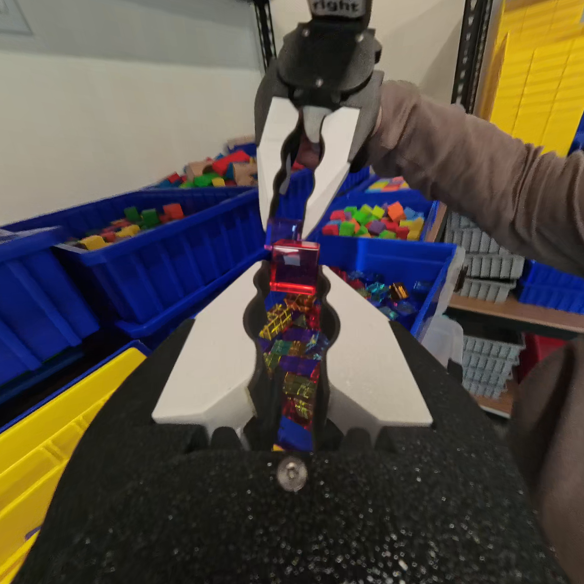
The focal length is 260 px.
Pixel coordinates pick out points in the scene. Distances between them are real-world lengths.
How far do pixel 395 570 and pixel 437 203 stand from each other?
23.61 inches

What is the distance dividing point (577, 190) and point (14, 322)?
1.758 ft

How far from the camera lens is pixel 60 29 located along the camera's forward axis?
1.575 feet

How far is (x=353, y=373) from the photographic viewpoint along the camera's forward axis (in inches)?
2.92

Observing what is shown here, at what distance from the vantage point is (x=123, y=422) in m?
0.061

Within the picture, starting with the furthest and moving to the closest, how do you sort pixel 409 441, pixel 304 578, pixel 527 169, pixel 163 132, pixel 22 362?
1. pixel 163 132
2. pixel 527 169
3. pixel 22 362
4. pixel 409 441
5. pixel 304 578

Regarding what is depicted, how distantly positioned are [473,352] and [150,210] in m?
1.453

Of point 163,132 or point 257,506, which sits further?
point 163,132

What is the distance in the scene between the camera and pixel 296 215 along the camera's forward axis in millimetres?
524

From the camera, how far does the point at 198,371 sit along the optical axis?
0.242 feet

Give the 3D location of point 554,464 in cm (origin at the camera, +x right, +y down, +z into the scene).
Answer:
(23.6, 15.5, 23.3)

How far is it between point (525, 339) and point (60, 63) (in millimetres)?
2002

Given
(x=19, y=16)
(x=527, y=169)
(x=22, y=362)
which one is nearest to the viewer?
(x=22, y=362)

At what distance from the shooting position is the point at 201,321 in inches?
3.65

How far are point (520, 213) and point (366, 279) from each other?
194 millimetres

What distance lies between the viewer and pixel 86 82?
52.4 cm

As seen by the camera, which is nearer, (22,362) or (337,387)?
(337,387)

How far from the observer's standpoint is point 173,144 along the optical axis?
691 mm

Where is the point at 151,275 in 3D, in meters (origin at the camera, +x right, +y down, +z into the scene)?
(-0.163, -0.019, 0.298)

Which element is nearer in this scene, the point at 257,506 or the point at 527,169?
the point at 257,506

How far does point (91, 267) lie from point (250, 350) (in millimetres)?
274

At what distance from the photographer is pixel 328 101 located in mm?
202

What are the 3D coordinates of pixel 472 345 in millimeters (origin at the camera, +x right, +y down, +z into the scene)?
(862, 260, 1246)
